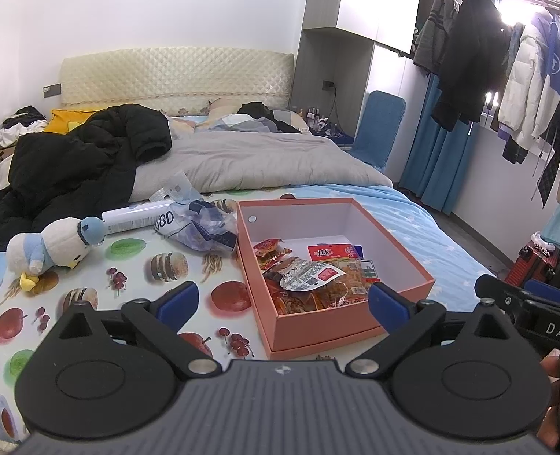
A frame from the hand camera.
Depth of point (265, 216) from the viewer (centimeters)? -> 65.6 centimeters
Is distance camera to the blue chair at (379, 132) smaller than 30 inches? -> No
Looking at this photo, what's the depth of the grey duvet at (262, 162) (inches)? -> 37.8 inches
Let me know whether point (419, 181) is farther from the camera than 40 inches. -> Yes
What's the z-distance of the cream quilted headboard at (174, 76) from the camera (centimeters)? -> 164.4 centimeters
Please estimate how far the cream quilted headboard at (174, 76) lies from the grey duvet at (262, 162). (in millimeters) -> 1285 millimeters
